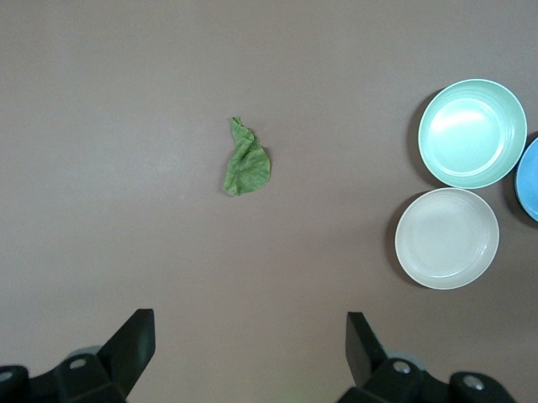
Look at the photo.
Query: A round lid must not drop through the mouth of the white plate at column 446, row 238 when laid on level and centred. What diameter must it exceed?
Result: approximately 18.2 centimetres
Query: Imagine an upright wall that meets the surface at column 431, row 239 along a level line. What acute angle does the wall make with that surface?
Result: approximately 90 degrees
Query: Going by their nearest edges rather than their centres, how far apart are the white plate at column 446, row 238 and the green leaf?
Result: approximately 26.0 centimetres
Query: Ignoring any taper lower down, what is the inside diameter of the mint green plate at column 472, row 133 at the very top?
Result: approximately 18.3 centimetres
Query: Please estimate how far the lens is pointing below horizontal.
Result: approximately 84 degrees
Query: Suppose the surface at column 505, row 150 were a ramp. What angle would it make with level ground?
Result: approximately 25 degrees
